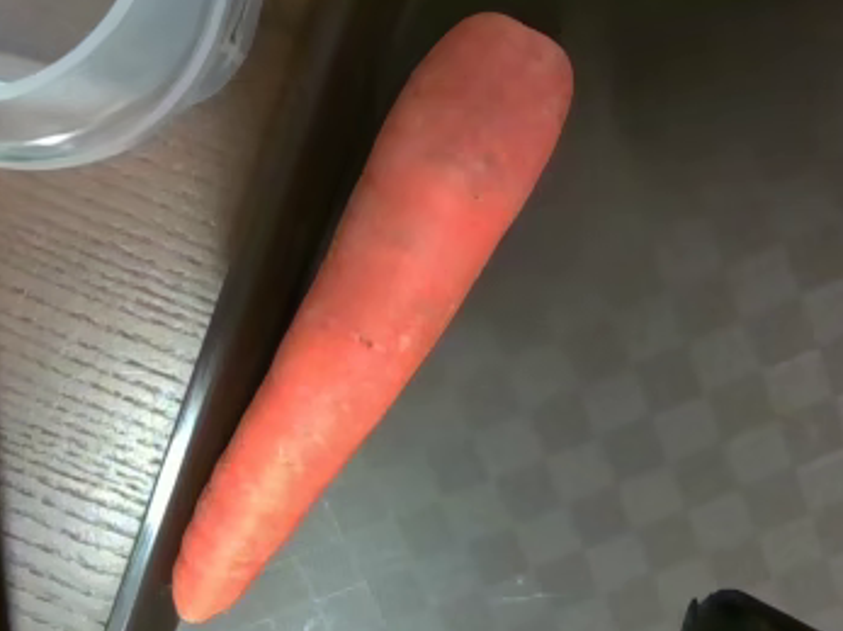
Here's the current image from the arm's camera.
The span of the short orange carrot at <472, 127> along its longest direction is 14 centimeters.
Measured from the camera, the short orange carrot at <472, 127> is 13 centimeters away.
